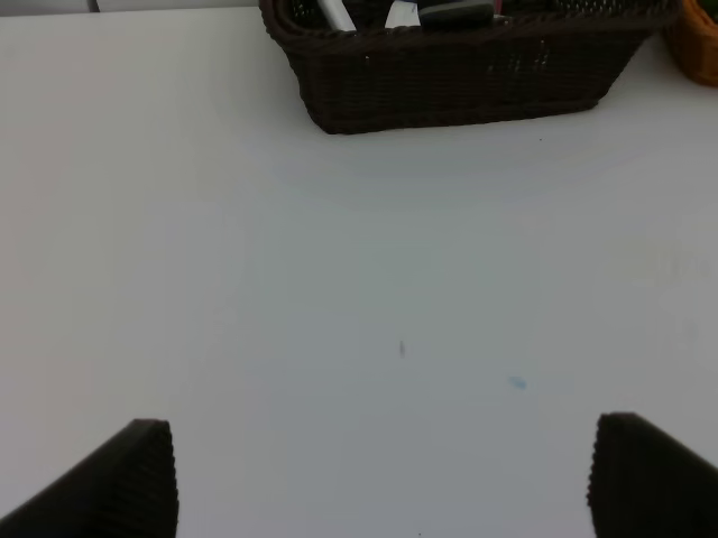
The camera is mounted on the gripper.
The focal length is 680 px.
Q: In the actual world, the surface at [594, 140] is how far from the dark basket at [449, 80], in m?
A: 0.135
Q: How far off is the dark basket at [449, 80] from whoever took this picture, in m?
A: 0.459
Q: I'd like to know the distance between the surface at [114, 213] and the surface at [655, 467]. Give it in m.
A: 0.424
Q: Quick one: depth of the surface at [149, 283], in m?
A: 0.427
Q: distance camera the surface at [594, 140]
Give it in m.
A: 0.520
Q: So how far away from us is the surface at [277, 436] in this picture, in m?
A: 0.371
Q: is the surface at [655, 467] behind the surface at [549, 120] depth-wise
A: no
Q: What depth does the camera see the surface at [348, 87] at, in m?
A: 0.453
